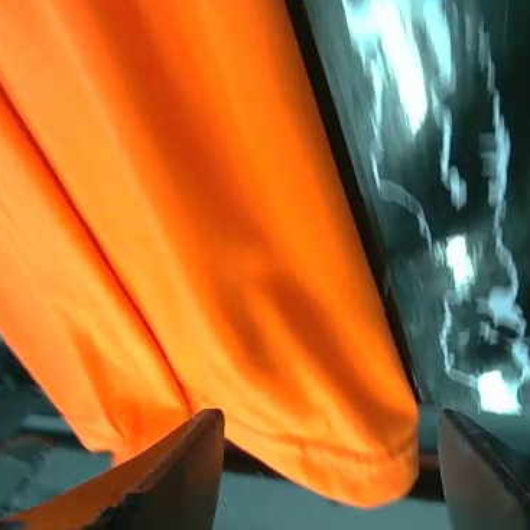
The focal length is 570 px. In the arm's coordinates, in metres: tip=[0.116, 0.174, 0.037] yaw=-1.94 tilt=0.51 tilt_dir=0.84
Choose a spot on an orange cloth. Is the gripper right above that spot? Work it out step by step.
Orange cloth: pixel (114, 163)
Going straight down, the gripper lands at: (356, 386)
Offset right in the picture ≈ -0.076 m
Offset up in the picture ≈ 0.051 m
Picture right, in the arm's axes = (cos(yaw), sin(yaw)) = (cos(-1.94), sin(-1.94)) = (-0.361, -0.933)
Picture up, in the arm's axes = (-sin(yaw), cos(yaw)) = (0.933, -0.361)
Move = offset right · picture right + offset up · picture up = -0.076 · (-0.361, -0.933) + 0.051 · (0.933, -0.361) = (0.075, 0.052) m
Target = tip + move = (0.116, 0.174) + (0.075, 0.052) = (0.191, 0.226) m
Length of the move = √(0.075² + 0.052²) = 0.091 m
Lined up (within 0.02 m)? 0.091 ≥ 0.02, so no
